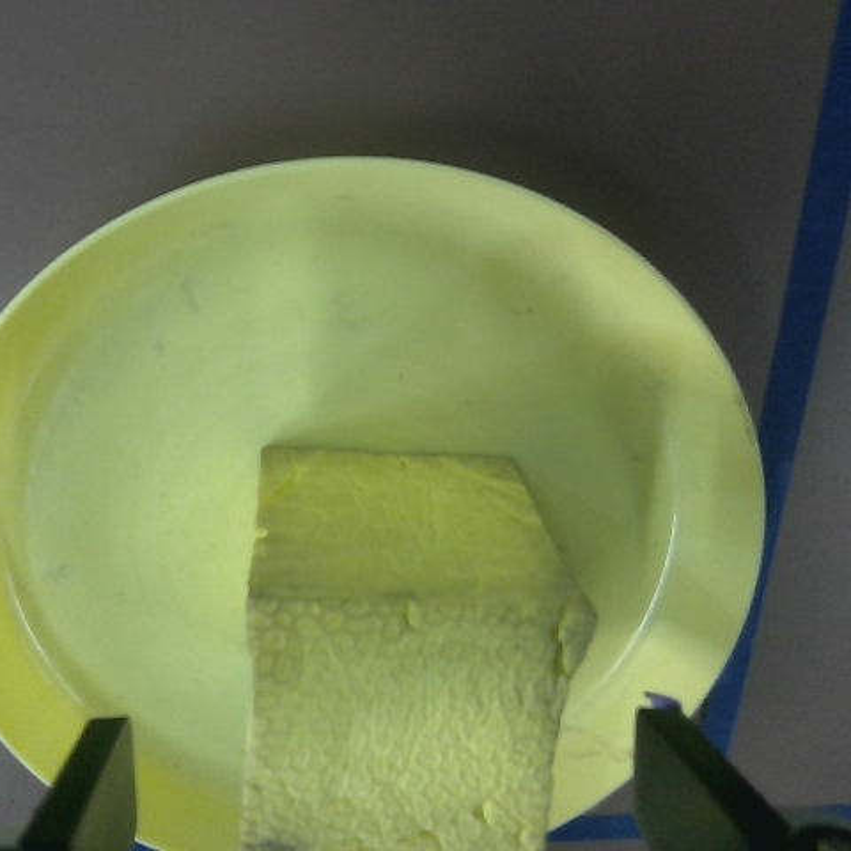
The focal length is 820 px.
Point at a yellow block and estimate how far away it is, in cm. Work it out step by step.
Pixel: (403, 710)
Endpoints: (249, 649), (583, 657)
Size in the image = √((583 − 249)² + (657 − 649)²) = 334 px
Physical size ≈ 5.6 cm
Distance = focal length × physical size ÷ size in the image = 820 × 5.6 ÷ 334 = 13.7 cm
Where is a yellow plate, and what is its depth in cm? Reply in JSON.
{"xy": [188, 392], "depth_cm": 18.2}
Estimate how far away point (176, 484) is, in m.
0.191
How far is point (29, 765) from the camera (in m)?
0.199
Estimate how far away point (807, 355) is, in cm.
18.5
